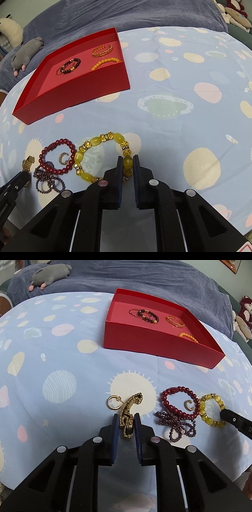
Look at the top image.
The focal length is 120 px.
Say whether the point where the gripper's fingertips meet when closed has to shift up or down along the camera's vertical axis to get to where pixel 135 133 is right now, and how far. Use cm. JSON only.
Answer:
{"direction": "up", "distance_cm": 3.3}

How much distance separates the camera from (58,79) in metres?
0.259

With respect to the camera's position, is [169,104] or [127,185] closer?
[127,185]

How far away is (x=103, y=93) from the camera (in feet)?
0.580

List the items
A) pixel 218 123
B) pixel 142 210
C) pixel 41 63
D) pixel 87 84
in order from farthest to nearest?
1. pixel 41 63
2. pixel 87 84
3. pixel 218 123
4. pixel 142 210

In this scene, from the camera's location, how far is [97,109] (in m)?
0.173

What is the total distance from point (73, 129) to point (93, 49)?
270 mm

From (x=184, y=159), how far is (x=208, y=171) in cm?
3.3

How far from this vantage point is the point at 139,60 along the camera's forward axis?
0.215 metres

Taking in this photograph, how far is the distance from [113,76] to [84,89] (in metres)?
0.047

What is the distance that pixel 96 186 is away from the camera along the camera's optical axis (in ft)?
0.240

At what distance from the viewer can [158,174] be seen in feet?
0.372

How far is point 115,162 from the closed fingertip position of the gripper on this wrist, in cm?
1.6

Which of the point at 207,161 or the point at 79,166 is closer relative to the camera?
the point at 207,161

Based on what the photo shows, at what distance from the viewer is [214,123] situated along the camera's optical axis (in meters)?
0.123

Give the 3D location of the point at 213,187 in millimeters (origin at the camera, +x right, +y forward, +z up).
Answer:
(94, 90, -65)

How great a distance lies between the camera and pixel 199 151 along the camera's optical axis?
0.374 ft

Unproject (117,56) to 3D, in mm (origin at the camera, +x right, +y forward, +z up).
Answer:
(-21, 241, 159)

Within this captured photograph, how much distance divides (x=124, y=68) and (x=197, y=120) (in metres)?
0.114

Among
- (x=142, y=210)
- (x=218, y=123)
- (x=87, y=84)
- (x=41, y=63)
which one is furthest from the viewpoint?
(x=41, y=63)

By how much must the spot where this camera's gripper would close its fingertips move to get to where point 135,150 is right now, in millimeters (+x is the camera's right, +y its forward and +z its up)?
(7, 3, 14)

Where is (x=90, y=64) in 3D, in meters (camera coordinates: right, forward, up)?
(-0.086, 0.252, 0.148)

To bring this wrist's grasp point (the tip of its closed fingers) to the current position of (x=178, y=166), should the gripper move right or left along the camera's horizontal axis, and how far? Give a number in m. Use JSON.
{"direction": "right", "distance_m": 0.051}

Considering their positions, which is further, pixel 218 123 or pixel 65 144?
pixel 65 144

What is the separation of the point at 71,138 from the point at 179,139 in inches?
5.58

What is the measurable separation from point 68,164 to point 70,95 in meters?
0.102

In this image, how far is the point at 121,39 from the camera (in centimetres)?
30.3
